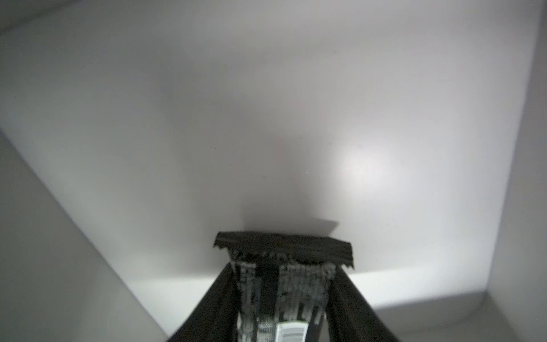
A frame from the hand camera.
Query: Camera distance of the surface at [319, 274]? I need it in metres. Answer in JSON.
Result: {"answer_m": 0.071}
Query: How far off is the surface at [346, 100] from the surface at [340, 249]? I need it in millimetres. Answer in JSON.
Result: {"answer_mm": 56}
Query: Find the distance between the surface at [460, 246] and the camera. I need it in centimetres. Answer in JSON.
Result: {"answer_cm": 8.8}
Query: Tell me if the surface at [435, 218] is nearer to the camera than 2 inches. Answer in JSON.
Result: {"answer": false}
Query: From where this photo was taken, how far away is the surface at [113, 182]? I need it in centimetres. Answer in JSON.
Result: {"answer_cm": 7.6}
